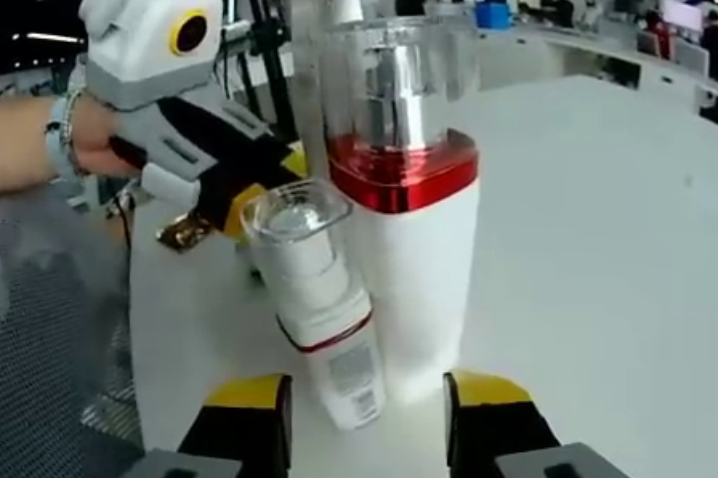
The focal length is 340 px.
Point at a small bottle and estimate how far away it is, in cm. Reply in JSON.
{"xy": [292, 222], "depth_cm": 8.7}
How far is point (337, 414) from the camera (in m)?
0.124
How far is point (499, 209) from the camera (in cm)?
28.6
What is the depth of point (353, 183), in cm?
9.1
